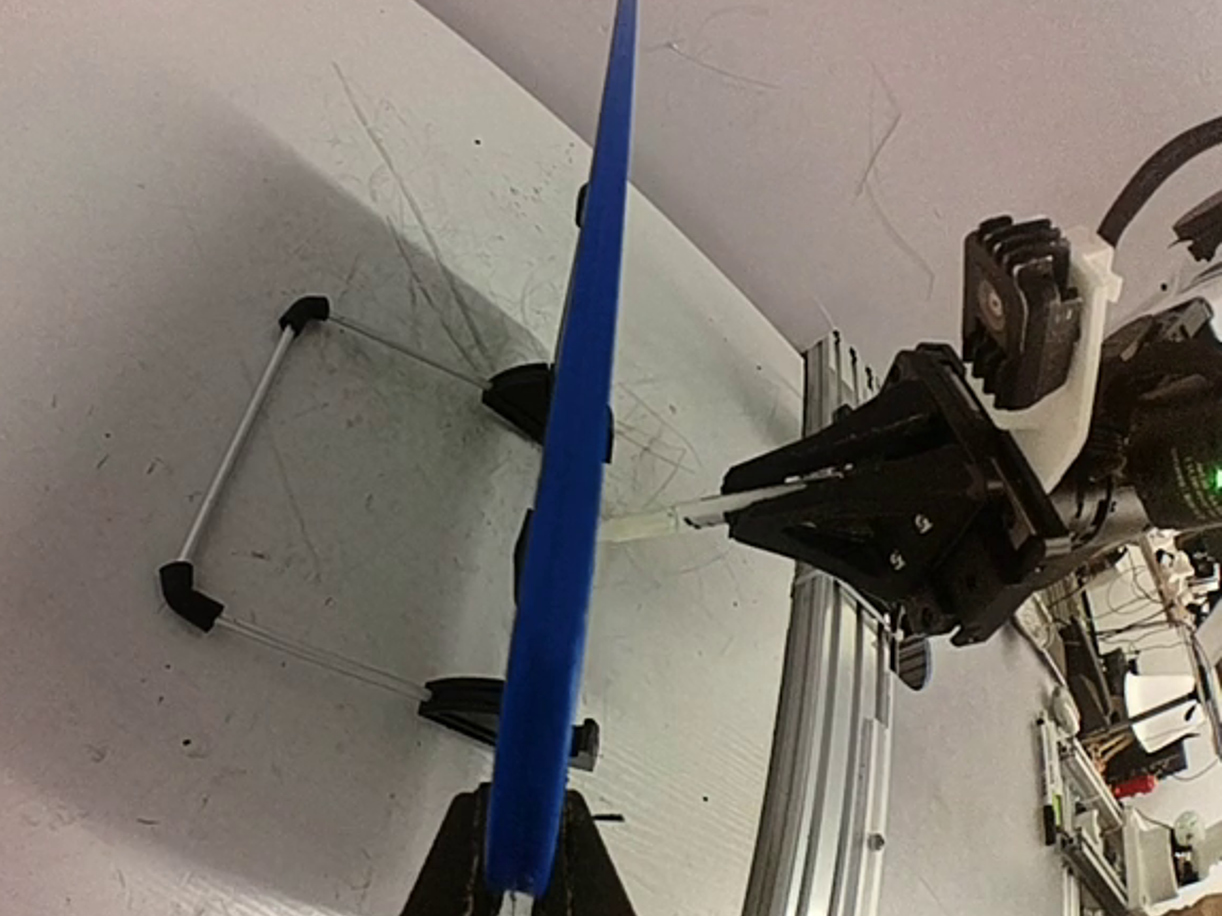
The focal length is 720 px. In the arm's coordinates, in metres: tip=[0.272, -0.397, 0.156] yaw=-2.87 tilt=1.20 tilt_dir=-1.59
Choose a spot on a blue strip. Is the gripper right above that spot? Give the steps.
Blue strip: pixel (530, 753)
Spot straight below the gripper: (243, 856)
Offset right in the picture: about -0.024 m (measured parallel to the ground, though from here the point appears right of the landing spot)
Offset up in the picture: about -0.001 m
Picture right, in the arm's axes = (cos(yaw), sin(yaw)) = (cos(-2.87), sin(-2.87)) = (-0.963, -0.268)
Picture up, in the arm's axes = (-sin(yaw), cos(yaw)) = (0.268, -0.963)
Move = offset right * picture right + offset up * picture up = -0.024 * (-0.963, -0.268) + (-0.001) * (0.268, -0.963) = (0.023, 0.007) m
Goal = tip + move = (0.272, -0.397) + (0.023, 0.007) = (0.295, -0.390) m
Distance to move = sqrt(0.023^2 + 0.007^2) = 0.024 m
Lined up (within 0.02 m)? 0.024 >= 0.02, so no
